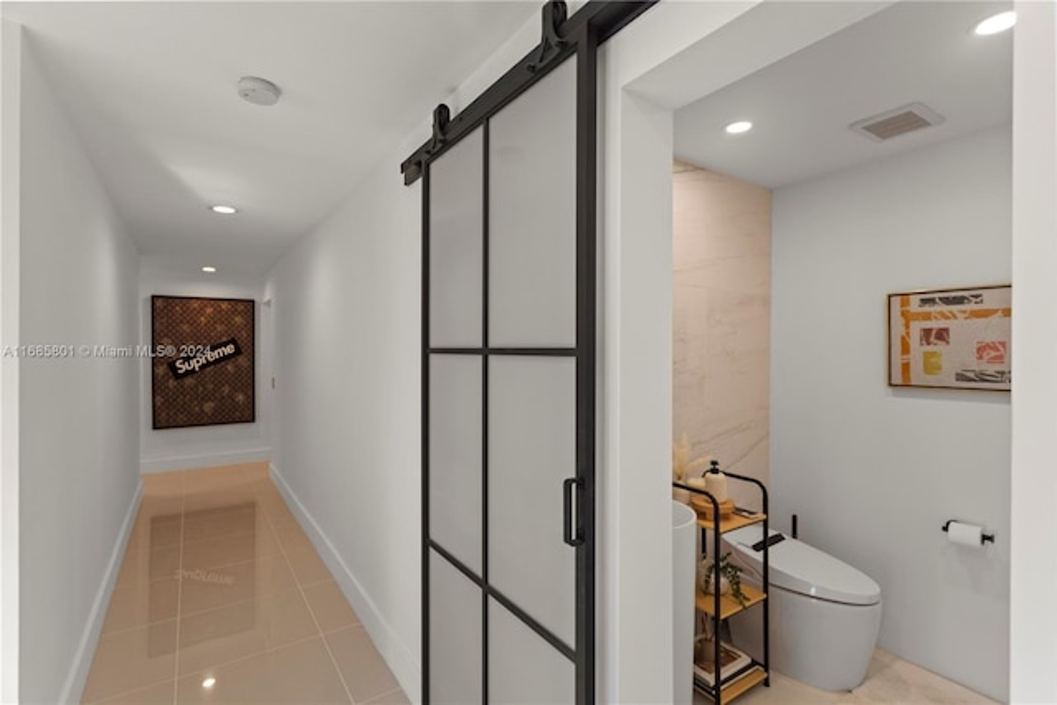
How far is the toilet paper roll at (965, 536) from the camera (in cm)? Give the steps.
Edges: (946, 530), (982, 537)
Real span: about 15.7 cm
Span in pixels = sqrt((982 - 946)^2 + (537 - 530)^2) = 37 px
Focal length: about 510 px
Distance = focal length * real span / span in pixels = 510 * 15.7 / 37 = 216.4 cm
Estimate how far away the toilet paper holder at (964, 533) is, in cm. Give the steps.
Edges: (940, 527), (994, 541)
Real span: about 23.7 cm
Span in pixels = sqrt((994 - 940)^2 + (541 - 527)^2) = 56 px
Distance = focal length * real span / span in pixels = 510 * 23.7 / 56 = 215.8 cm
